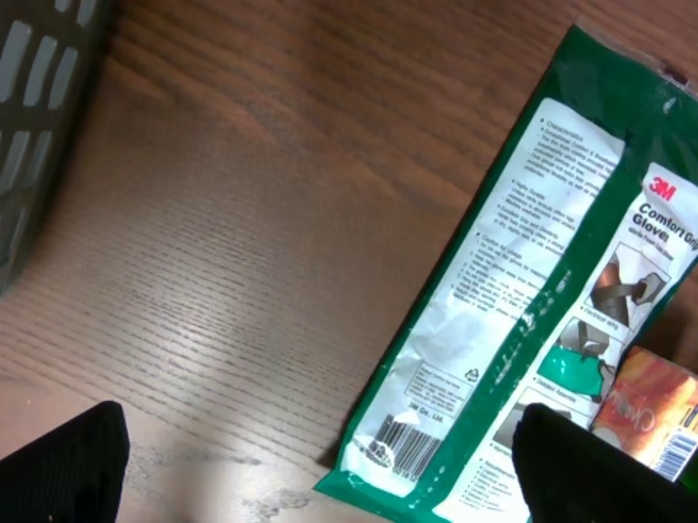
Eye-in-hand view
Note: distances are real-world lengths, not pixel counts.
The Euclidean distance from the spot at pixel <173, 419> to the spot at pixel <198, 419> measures 15 mm.
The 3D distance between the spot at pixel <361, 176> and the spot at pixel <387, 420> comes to 142 mm.
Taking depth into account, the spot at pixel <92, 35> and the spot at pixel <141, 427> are 215 mm apart.
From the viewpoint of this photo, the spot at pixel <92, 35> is 200 mm away.
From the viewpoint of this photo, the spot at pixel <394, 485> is 286 mm away.
